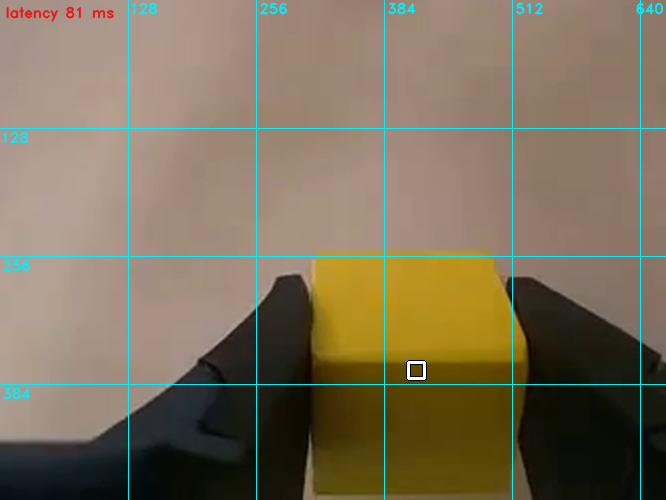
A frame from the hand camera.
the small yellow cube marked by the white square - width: 2.8 cm.
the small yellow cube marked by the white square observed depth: 8.4 cm.
